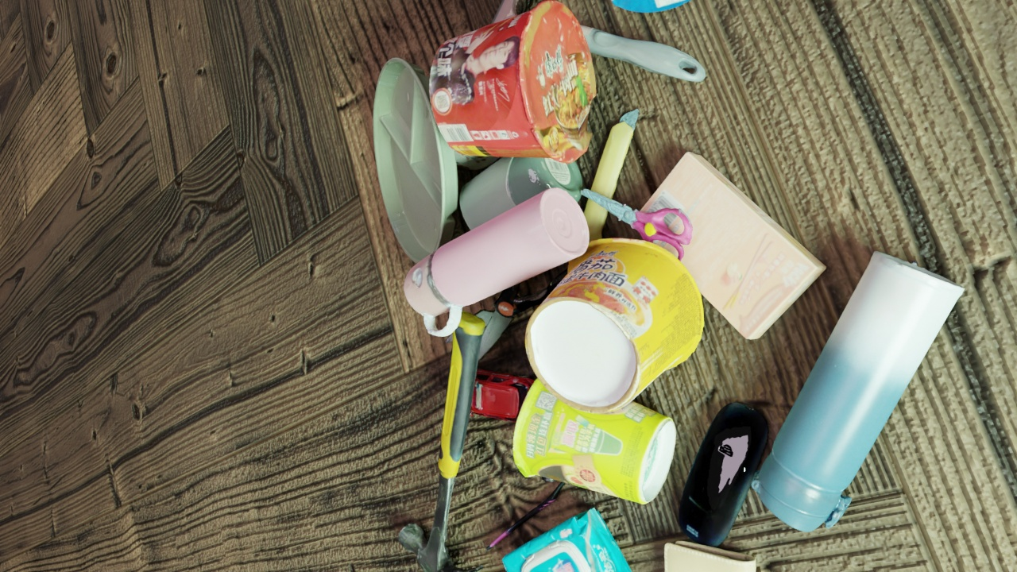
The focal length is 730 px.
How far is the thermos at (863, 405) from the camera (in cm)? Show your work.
Edges: (923, 268), (786, 524)
Actual span parallel to the image plane ≈ 22.1 cm
Span in pixels = √((923 - 786)² + (524 - 268)²) = 290 px
Depth = focal length × actual span / span in pixels = 730 × 22.1 / 290 = 55.6 cm
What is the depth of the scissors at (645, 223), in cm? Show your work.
Edges: (585, 188), (688, 244)
Actual span parallel to the image plane ≈ 10.8 cm
Span in pixels = √((688 - 585)² + (244 - 188)²) = 117 px
Depth = focal length × actual span / span in pixels = 730 × 10.8 / 117 = 67.4 cm
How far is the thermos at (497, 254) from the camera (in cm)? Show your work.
Edges: (411, 308), (580, 208)
Actual span parallel to the image plane ≈ 18.6 cm
Span in pixels = √((580 - 411)² + (308 - 208)²) = 196 px
Depth = focal length × actual span / span in pixels = 730 × 18.6 / 196 = 69.3 cm
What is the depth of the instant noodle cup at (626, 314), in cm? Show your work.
Edges: (550, 392), (681, 262)
Actual span parallel to the image plane ≈ 16.2 cm
Span in pixels = √((681 - 550)² + (392 - 262)²) = 185 px
Depth = focal length × actual span / span in pixels = 730 × 16.2 / 185 = 63.9 cm
